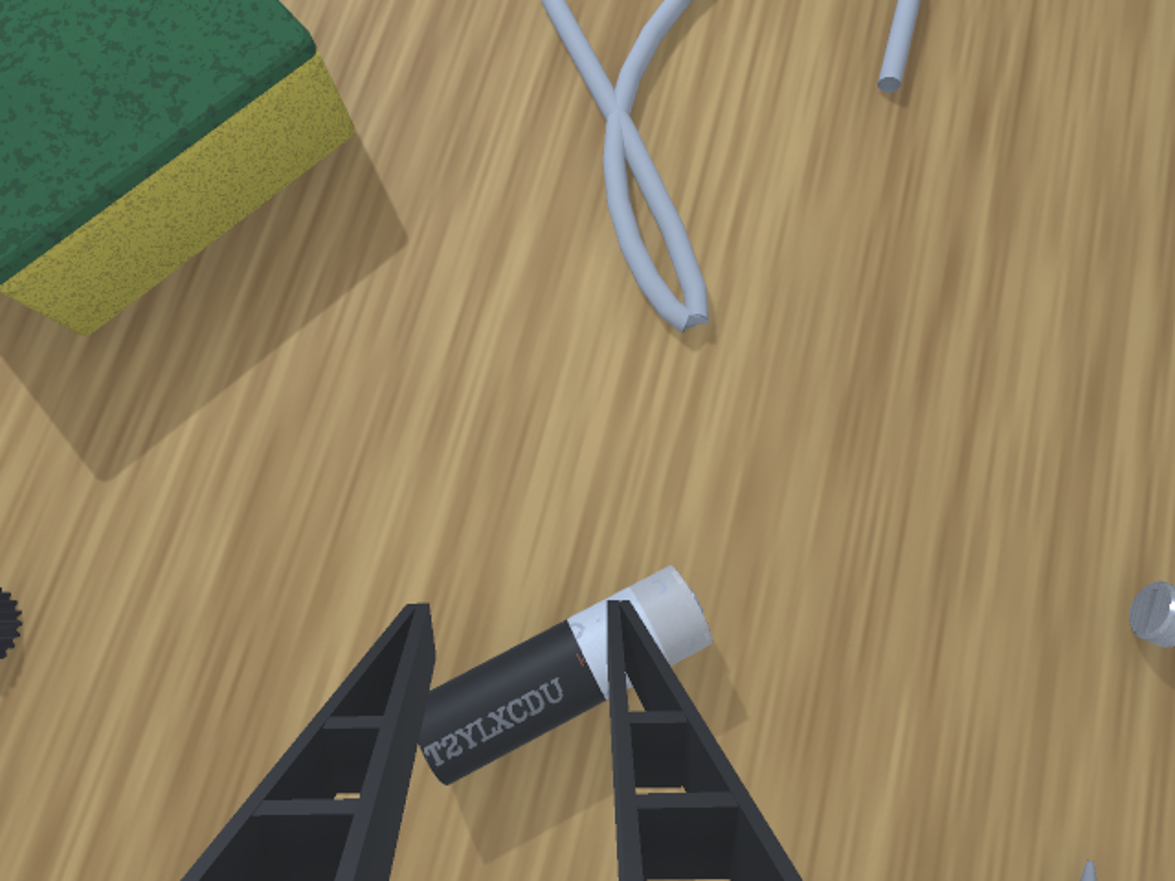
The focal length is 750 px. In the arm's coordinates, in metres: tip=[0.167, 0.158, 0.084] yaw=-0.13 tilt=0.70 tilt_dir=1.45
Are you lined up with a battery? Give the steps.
Battery: pixel (549, 678)
Spot straight below the gripper: (543, 621)
Gap right in the picture ≈ 0.003 m
Gap up in the picture ≈ -0.012 m
Picture right, in the arm's axes = (cos(yaw), sin(yaw)) = (cos(-0.13), sin(-0.13)) = (0.992, -0.130)
Picture up, in the arm's axes = (-sin(yaw), cos(yaw)) = (0.130, 0.992)
Move = gap right * picture right + gap up * picture up = 0.003 * (0.992, -0.130) + (-0.012) * (0.130, 0.992) = (0.001, -0.012) m
New position = tip + move = (0.167, 0.158) + (0.001, -0.012) = (0.168, 0.146) m
Distance to move = sqrt(0.001^2 + (-0.012)^2) = 0.012 m
Lined up (within 0.02 m)? 0.012 < 0.02, so yes
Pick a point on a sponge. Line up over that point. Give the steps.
Sponge: pixel (145, 140)
Spot straight below the gripper: (543, 621)
Gap right in the picture ≈ -0.091 m
Gap up in the picture ≈ 0.113 m
Picture right, in the arm's axes = (cos(yaw), sin(yaw)) = (cos(-0.13), sin(-0.13)) = (0.992, -0.130)
Picture up, in the arm's axes = (-sin(yaw), cos(yaw)) = (0.130, 0.992)
Move = gap right * picture right + gap up * picture up = -0.091 * (0.992, -0.130) + 0.113 * (0.130, 0.992) = (-0.076, 0.124) m
New position = tip + move = (0.167, 0.158) + (-0.076, 0.124) = (0.091, 0.282) m
Distance to move = sqrt((-0.076)^2 + 0.124^2) = 0.145 m
Lined up before the move (within 0.02 m)? 0.145 >= 0.02, so no
